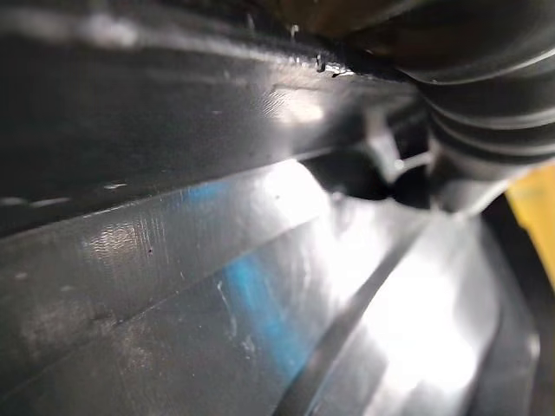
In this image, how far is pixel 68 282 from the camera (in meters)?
0.11

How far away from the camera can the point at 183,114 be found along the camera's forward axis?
82 mm

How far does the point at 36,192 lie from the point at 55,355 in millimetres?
66

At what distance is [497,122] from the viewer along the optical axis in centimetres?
8.3

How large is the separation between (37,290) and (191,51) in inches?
4.46

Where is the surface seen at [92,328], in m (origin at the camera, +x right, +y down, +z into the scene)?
(-0.084, 0.048, 0.113)

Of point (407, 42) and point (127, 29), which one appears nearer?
point (127, 29)

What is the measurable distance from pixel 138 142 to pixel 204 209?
0.177 feet

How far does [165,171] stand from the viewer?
11.5cm

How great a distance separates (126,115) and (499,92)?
0.341ft

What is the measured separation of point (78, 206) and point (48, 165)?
0.130 ft

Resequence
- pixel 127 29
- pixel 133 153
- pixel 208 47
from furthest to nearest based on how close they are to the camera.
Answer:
pixel 133 153, pixel 208 47, pixel 127 29

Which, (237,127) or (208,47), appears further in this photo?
(237,127)

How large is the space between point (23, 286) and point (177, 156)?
0.261 feet

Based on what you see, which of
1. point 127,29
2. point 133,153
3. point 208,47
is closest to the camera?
point 127,29

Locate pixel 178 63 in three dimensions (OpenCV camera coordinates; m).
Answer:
(-0.026, -0.037, 0.063)

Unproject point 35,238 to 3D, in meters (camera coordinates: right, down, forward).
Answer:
(-0.104, 0.009, 0.107)

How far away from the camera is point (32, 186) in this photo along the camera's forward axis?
8.9 centimetres

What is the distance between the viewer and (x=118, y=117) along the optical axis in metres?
0.07

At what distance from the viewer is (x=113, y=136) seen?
7.8cm

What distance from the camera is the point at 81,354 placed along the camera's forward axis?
0.11 meters

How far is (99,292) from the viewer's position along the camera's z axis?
4.59 inches
